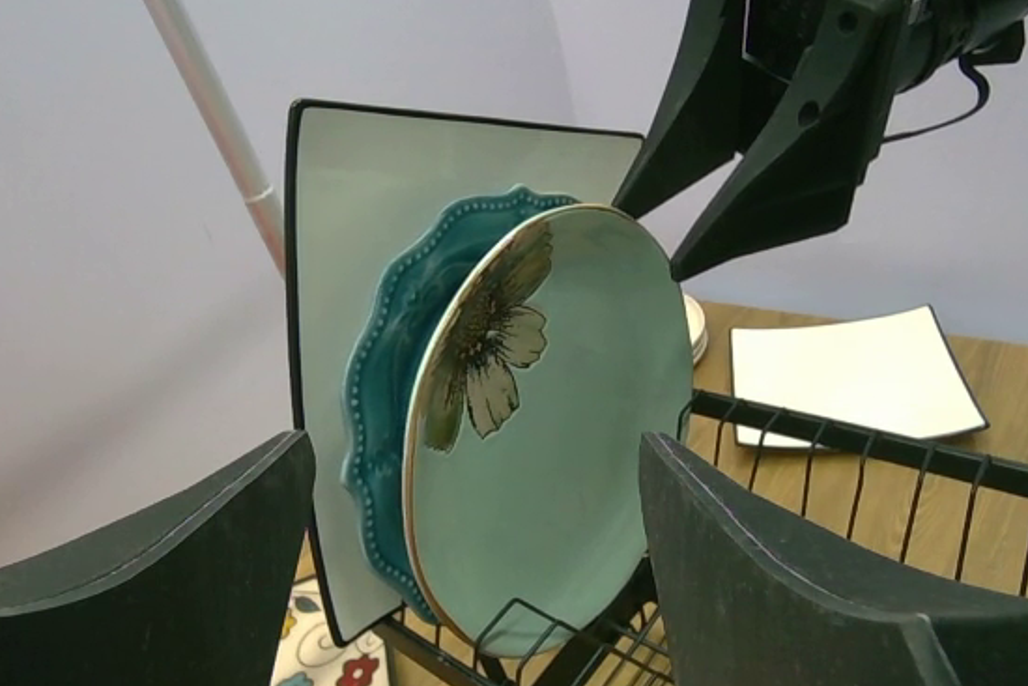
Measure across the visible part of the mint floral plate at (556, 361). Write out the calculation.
Real size ≈ 18.7 cm
Edges: (478, 645), (604, 206)
Size in pixels = √((604 − 478)² + (645 − 206)²) = 457 px
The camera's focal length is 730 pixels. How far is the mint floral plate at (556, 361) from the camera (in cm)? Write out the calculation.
Distance from the camera = focal length × real size ÷ size in pixels = 730 × 18.7 ÷ 457 = 29.9 cm
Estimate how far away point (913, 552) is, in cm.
56.9
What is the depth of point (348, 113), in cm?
27.3
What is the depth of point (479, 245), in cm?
31.1
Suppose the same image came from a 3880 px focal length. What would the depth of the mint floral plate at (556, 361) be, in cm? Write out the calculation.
Distance from the camera = focal length × real size ÷ size in pixels = 3880 × 18.7 ÷ 457 = 158.8 cm
